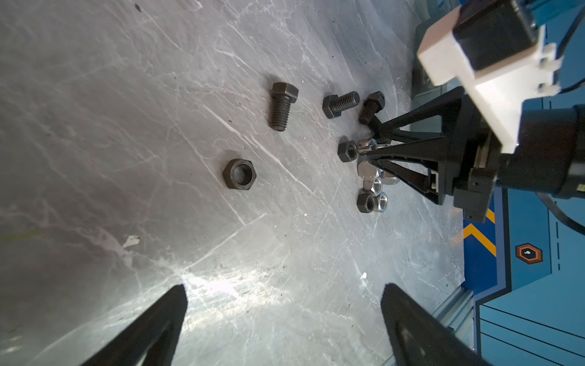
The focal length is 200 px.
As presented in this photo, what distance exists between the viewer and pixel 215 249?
14.7 centimetres

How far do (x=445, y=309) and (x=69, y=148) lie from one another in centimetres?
63.3

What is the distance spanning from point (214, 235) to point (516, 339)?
0.814m

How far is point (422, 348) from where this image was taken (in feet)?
0.241

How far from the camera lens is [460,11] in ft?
0.385

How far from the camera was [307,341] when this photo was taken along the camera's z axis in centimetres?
19.9

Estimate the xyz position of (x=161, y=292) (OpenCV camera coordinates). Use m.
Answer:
(-0.076, 0.065, 0.127)

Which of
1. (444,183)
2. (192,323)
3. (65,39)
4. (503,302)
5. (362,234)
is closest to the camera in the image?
(65,39)

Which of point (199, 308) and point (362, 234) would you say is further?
point (362, 234)

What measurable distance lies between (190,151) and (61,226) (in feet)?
0.235

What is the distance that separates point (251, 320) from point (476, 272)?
0.719 m

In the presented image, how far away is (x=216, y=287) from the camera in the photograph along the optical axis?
0.147m

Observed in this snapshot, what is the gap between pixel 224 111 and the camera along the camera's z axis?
0.502 ft

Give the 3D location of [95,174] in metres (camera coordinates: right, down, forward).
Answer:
(-0.101, -0.003, 0.109)

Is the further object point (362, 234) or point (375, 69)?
point (375, 69)

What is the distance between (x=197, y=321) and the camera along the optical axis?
13.9 cm

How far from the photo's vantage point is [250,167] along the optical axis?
0.152 m

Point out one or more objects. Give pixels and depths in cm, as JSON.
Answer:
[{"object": "lone black screw", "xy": [280, 106], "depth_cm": 16.8}, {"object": "black nut", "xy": [238, 174], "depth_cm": 15.2}]
